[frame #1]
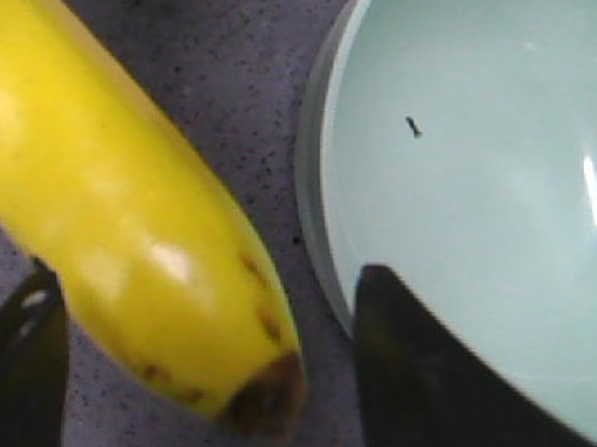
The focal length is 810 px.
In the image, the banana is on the left.
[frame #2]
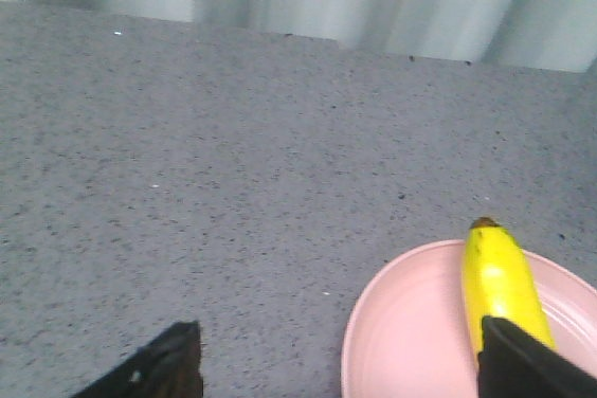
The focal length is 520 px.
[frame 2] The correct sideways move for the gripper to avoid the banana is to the left.
